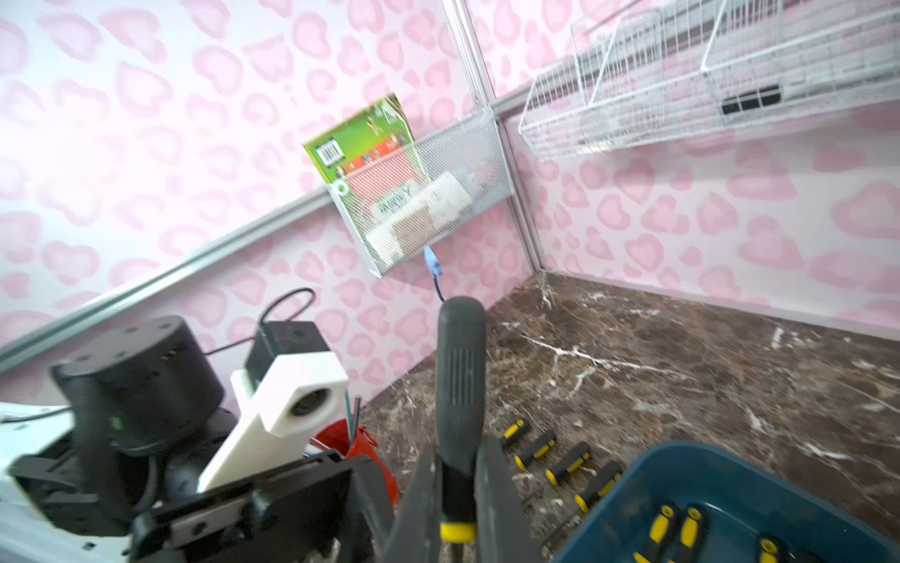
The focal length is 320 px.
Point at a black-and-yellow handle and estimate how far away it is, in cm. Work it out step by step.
Location: (536, 450)
Opposite edges: (517, 466), (555, 434)
Span in the image = √((555 - 517)² + (466 - 434)²) = 50 px
Actual span ≈ 6.1 cm
Depth = focal length × actual span / span in the image = 320 × 6.1 / 50 = 39.0 cm
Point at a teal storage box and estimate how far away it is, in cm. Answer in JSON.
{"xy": [686, 472], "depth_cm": 29.5}
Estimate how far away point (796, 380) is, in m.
0.357
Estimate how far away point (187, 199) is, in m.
0.538
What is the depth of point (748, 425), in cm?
34.1
